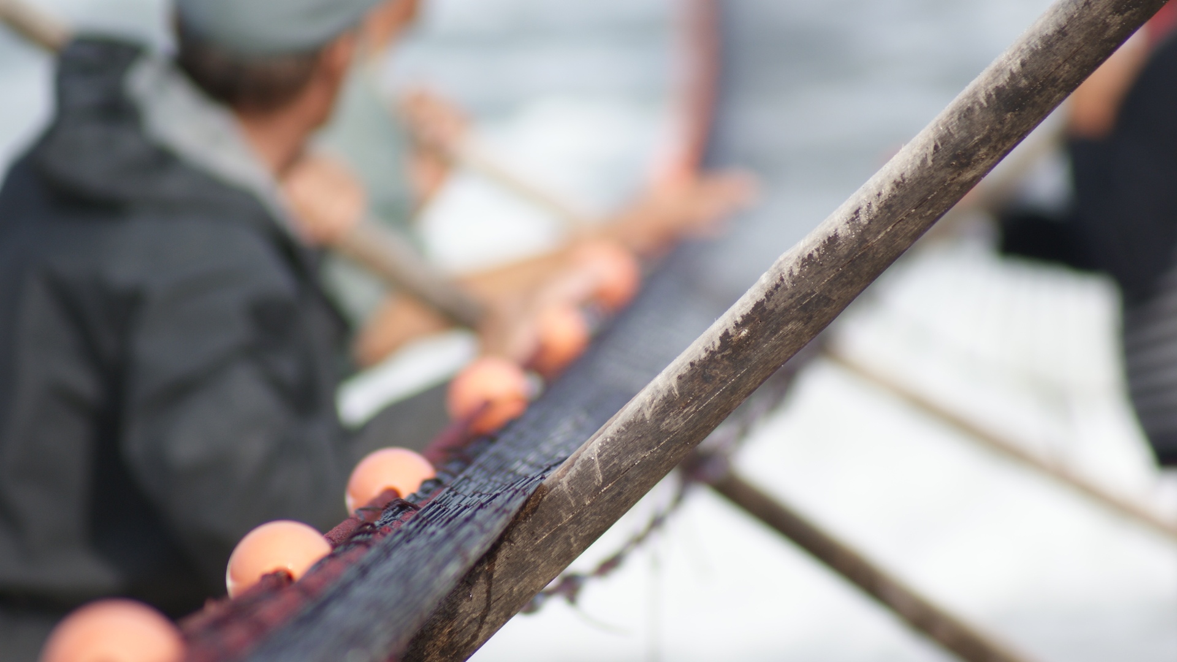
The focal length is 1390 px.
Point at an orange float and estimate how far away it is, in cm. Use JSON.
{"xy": [273, 554], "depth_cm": 133.0}
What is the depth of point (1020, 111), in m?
1.239
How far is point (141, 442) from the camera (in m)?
1.766
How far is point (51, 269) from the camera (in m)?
1.866
